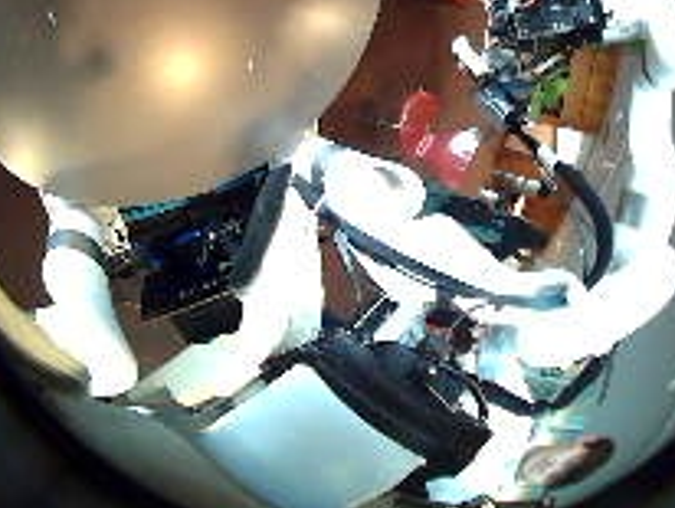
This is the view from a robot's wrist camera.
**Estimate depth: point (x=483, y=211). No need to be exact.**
93 inches

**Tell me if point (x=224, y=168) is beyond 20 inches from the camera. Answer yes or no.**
No

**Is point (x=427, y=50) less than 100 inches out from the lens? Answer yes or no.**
Yes

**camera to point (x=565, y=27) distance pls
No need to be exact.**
5 inches

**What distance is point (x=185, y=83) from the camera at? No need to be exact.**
10 inches

